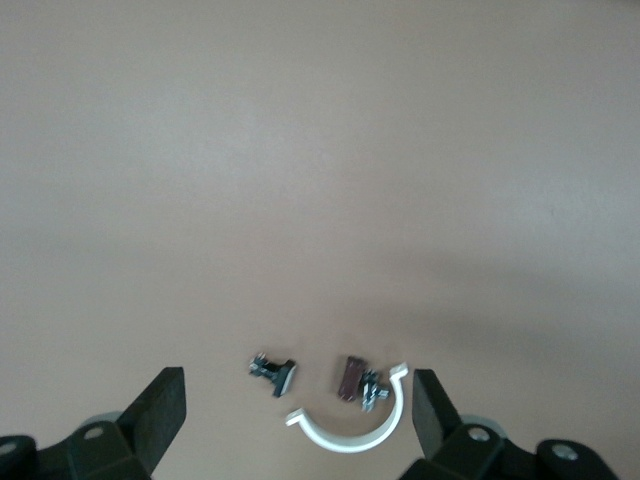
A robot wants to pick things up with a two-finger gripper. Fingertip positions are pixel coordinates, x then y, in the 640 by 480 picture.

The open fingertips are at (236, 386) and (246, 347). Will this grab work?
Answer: No

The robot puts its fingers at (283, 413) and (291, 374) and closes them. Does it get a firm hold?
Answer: No

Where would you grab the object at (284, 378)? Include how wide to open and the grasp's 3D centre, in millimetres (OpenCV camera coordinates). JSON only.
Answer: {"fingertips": [[244, 368], [298, 378]], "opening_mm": 85, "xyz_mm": [-79, 197, 590]}

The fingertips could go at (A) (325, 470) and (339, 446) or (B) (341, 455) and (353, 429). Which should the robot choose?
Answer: B

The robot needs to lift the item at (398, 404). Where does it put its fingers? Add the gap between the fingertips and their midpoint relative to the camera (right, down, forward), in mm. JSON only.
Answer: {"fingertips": [[376, 412], [388, 445]], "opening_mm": 56, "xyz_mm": [91, 284, 591]}

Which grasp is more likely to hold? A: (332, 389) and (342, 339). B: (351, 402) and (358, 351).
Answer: B

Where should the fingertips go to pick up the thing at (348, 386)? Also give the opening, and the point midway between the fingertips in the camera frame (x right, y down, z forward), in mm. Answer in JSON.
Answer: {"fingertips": [[336, 380], [393, 392]], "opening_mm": 87, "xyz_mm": [63, 215, 584]}

